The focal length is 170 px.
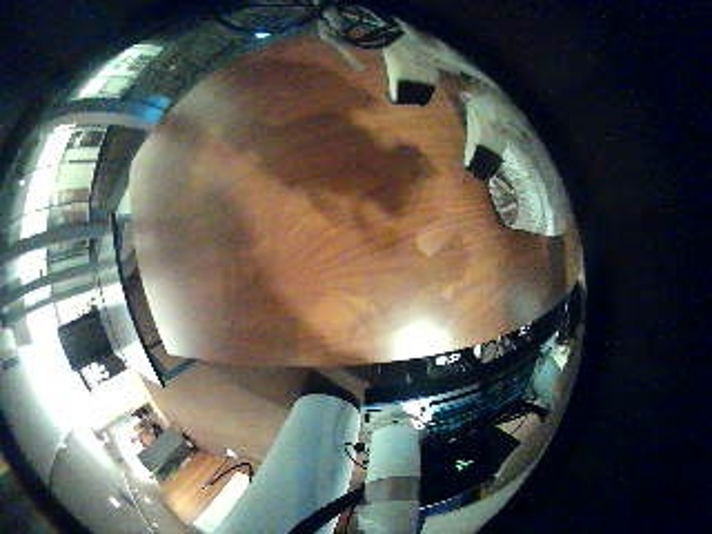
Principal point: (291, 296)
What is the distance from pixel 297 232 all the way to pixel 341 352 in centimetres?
15.1

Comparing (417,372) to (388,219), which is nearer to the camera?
(388,219)

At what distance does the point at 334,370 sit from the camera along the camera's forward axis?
40.88 inches

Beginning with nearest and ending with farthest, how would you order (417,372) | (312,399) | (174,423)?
1. (417,372)
2. (312,399)
3. (174,423)

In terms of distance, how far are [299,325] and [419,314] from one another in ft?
0.455

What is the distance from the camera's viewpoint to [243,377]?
1.413 meters

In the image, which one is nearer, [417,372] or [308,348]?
[308,348]

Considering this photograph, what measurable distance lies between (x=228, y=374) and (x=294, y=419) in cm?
88.5

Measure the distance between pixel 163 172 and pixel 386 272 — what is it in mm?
431

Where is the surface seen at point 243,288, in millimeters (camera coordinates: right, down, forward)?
(-63, -11, 223)

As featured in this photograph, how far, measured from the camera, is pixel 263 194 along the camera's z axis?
0.178 meters

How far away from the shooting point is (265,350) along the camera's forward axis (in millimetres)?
237

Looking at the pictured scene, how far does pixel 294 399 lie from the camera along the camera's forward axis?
1.260 m

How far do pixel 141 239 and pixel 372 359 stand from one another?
21.06 inches

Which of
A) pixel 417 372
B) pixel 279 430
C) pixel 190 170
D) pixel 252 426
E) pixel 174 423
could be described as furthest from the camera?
pixel 174 423

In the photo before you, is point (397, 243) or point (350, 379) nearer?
point (397, 243)

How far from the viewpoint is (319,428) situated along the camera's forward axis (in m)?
0.783

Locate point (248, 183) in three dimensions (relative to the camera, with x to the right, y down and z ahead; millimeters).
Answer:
(-52, -141, 181)

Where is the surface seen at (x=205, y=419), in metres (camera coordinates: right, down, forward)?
(-1.427, 2.103, 2.226)

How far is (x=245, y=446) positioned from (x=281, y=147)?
10.592 feet

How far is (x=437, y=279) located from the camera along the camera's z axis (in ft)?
0.434

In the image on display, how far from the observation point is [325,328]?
0.192m

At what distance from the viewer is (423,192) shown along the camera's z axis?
0.116 m
